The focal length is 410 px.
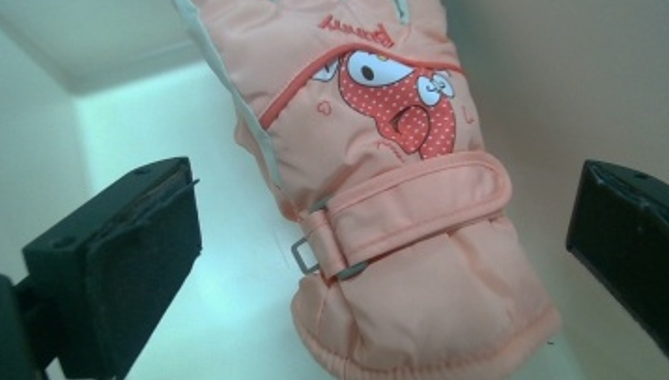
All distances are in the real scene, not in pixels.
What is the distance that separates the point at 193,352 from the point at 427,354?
15.1 cm

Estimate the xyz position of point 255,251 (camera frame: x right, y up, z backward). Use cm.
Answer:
(-4.6, -3.6, -24.2)

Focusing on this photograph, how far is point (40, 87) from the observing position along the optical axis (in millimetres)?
258

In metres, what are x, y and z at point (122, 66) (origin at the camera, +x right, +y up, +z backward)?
(-0.146, 0.086, -0.285)

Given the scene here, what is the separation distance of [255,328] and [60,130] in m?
0.174

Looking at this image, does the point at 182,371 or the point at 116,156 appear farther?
the point at 116,156

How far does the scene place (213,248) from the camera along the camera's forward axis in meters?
0.243

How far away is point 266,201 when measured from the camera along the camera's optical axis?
252 mm

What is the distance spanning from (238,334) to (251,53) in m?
0.154

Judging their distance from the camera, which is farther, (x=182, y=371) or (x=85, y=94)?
(x=85, y=94)

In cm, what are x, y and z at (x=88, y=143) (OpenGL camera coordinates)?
(-15.9, 3.0, -26.8)

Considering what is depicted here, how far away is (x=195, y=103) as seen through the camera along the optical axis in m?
0.276

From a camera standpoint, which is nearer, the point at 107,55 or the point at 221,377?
the point at 221,377

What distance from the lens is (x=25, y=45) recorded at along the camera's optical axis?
0.843 ft

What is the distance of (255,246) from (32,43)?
0.626ft

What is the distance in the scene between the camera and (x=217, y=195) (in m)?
0.255

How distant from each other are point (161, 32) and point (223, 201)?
12.6 cm

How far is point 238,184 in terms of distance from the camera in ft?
0.843

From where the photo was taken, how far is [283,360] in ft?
0.725

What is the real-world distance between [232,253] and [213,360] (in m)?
0.058

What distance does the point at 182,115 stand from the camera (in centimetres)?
27.3
